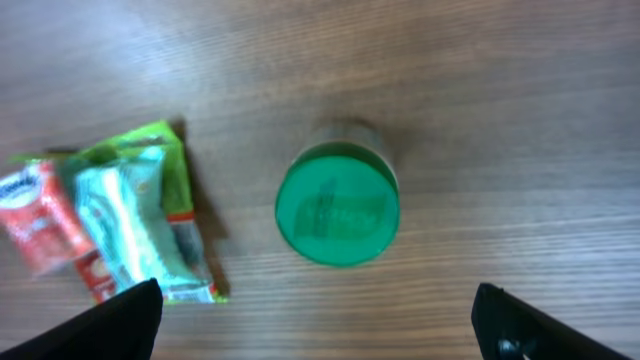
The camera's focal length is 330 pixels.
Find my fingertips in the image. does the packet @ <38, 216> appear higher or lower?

higher

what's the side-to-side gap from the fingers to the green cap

right 0.009 meters

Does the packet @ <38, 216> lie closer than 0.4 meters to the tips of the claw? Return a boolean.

true

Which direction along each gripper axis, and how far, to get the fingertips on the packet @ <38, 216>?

left 0.201 meters, down 0.049 meters and forward 0.125 meters

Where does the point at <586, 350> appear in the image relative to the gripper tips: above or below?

below

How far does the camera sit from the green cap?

0.162 meters

